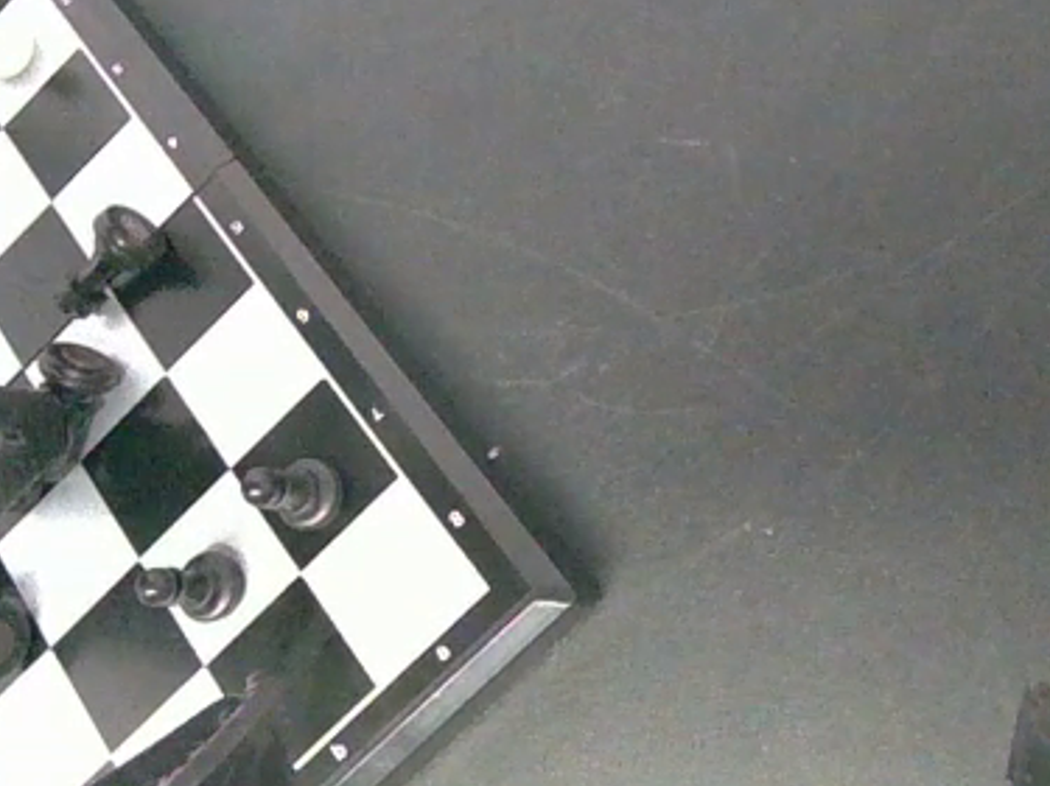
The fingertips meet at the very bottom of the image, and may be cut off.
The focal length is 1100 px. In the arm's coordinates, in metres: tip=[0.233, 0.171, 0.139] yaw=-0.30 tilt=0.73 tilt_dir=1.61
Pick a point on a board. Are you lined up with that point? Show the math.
Board: at (387, 613)
Spot straight below the gripper: (841, 681)
Offset right in the picture ≈ -0.093 m
Offset up in the picture ≈ 0.013 m
Picture right, in the arm's axes = (cos(yaw), sin(yaw)) = (cos(-0.30), sin(-0.30)) = (0.955, -0.296)
Picture up, in the arm's axes = (-sin(yaw), cos(yaw)) = (0.296, 0.955)
Move = offset right * picture right + offset up * picture up = -0.093 * (0.955, -0.296) + 0.013 * (0.296, 0.955) = (-0.085, 0.040) m
Goal = tip + move = (0.233, 0.171) + (-0.085, 0.040) = (0.148, 0.211) m
Distance to move = sqrt((-0.085)^2 + 0.040^2) = 0.094 m
Lined up (within 0.02 m)? 0.094 >= 0.02, so no
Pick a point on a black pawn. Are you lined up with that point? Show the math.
Black pawn: at (301, 493)
Spot straight below the gripper: (841, 681)
Offset right in the picture ≈ -0.111 m
Offset up in the picture ≈ 0.038 m
Picture right, in the arm's axes = (cos(yaw), sin(yaw)) = (cos(-0.30), sin(-0.30)) = (0.955, -0.296)
Picture up, in the arm's axes = (-sin(yaw), cos(yaw)) = (0.296, 0.955)
Move = offset right * picture right + offset up * picture up = -0.111 * (0.955, -0.296) + 0.038 * (0.296, 0.955) = (-0.095, 0.069) m
Goal = tip + move = (0.233, 0.171) + (-0.095, 0.069) = (0.138, 0.240) m
Distance to move = sqrt((-0.095)^2 + 0.069^2) = 0.117 m
Lined up (within 0.02 m)? 0.117 >= 0.02, so no
